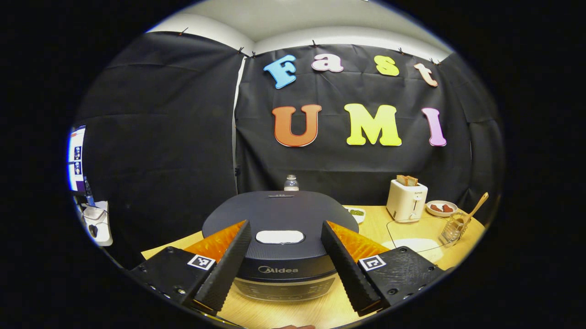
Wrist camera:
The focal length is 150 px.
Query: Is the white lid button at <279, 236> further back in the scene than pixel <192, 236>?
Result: No.
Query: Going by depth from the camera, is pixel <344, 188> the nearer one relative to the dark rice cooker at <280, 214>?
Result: No.
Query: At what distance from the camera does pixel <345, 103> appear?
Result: 74.9 centimetres.
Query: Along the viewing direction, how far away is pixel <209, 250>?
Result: 8.2 centimetres.
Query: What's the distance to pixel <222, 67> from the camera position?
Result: 75.6 centimetres.
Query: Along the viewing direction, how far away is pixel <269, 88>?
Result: 87.6 centimetres.
